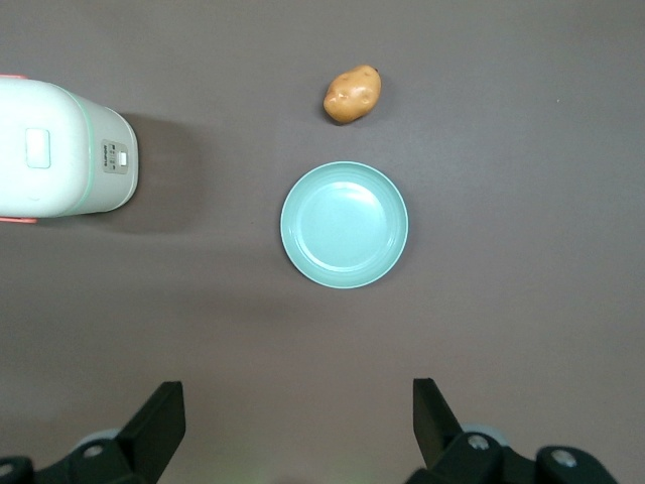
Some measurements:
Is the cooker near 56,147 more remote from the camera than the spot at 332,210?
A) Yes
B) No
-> B
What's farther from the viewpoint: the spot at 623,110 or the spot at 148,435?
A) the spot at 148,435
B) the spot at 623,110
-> B
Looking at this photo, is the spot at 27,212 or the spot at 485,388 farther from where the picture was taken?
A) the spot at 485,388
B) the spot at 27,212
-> A
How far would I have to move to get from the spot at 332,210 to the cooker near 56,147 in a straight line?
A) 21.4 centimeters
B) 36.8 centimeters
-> B
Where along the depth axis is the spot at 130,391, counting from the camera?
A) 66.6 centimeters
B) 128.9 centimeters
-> A
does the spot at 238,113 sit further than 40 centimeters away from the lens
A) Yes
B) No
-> A
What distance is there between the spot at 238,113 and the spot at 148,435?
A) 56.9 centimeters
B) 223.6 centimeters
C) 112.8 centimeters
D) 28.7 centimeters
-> A
